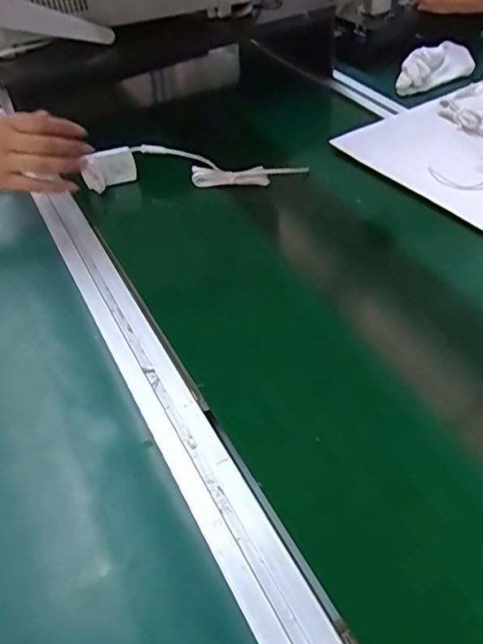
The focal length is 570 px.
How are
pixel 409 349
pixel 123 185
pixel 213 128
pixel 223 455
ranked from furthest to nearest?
pixel 409 349 → pixel 213 128 → pixel 123 185 → pixel 223 455

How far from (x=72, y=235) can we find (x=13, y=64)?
0.296 metres

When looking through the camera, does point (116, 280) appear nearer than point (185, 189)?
Yes

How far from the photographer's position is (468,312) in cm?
91.5

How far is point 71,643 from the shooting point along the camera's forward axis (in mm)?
337

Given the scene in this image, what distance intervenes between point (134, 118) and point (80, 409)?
2.280ft

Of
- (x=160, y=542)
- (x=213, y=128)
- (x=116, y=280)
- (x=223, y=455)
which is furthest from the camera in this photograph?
(x=213, y=128)

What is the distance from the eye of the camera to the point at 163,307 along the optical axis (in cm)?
93.7

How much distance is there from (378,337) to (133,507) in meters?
0.724

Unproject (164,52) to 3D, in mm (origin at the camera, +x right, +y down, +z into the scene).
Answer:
(-117, -408, 874)

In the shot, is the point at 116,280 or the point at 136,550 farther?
the point at 116,280

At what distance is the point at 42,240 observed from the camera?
2.146 ft

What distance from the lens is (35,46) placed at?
0.735 m

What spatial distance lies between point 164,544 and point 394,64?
82.9 cm

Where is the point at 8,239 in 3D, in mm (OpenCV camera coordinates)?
(-272, -96, 672)

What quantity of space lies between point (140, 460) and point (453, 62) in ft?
2.518

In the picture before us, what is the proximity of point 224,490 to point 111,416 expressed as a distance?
0.106m

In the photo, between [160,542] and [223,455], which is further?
[223,455]

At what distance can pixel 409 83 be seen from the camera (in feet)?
2.635

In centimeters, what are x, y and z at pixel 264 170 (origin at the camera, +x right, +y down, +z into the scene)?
(2.6, -17.2, 65.0)

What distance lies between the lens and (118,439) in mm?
408

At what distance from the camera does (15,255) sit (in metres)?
0.666

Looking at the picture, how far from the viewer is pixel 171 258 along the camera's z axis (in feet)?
2.771
